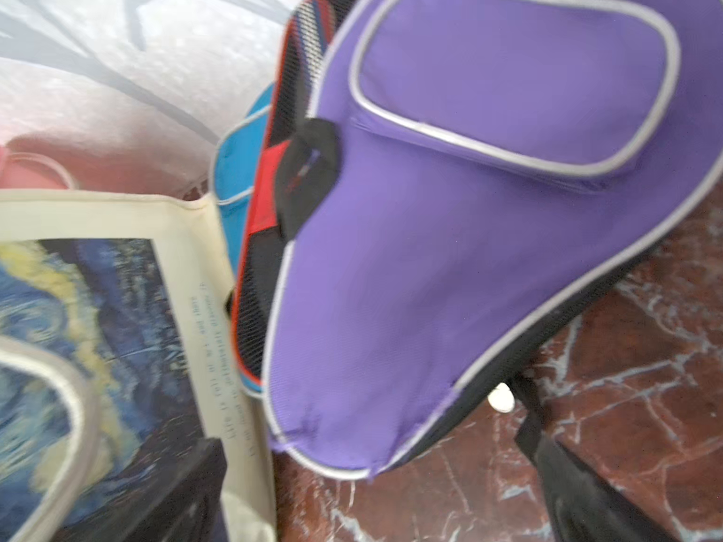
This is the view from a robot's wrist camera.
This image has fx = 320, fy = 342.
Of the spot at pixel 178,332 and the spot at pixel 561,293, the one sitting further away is the spot at pixel 178,332.
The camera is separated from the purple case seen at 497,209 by 145 millimetres.
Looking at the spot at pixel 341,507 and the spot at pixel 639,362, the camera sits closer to the spot at pixel 639,362.
